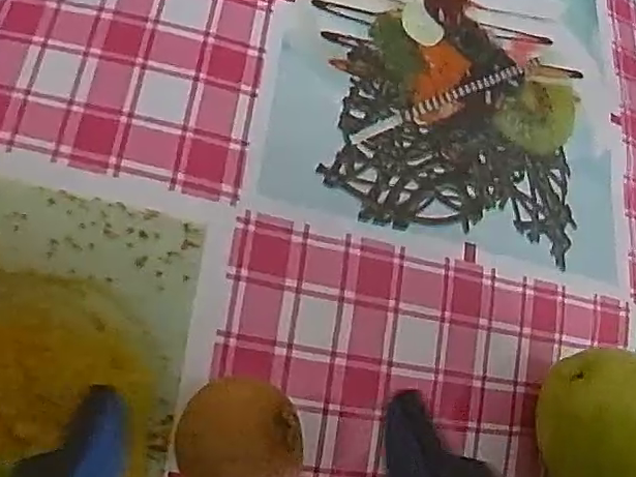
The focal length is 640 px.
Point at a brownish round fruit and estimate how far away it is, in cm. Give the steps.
Position in the image: (239, 450)
Opposite edges: (175, 444), (302, 444)
Span in the image = 302 − 175 = 127 px
True span ≈ 2.4 cm
Distance from the camera = focal length × true span ÷ span in the image = 640 × 2.4 ÷ 127 = 12.1 cm
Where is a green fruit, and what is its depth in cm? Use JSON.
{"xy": [612, 431], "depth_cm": 12.2}
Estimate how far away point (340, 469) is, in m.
0.135
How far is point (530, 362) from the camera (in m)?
0.154
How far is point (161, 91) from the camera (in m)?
0.147
